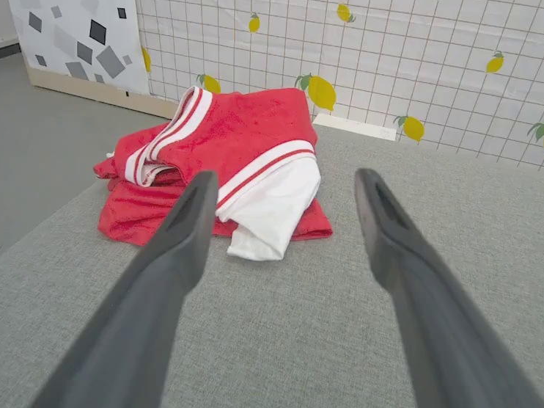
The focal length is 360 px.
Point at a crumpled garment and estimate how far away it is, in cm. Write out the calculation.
Pixel: (251, 133)
Endpoints: (94, 171), (320, 175)
Size in pixels = √((320 - 94)² + (175 - 171)²) = 226 px
Physical size ≈ 21.3 cm
Depth = focal length × physical size / size in pixels = 360 × 21.3 / 226 = 33.9 cm
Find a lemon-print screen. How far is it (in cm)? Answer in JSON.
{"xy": [427, 51], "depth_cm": 84.5}
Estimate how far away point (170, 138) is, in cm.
32.0
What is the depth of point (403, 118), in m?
0.947
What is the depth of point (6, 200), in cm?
89.8
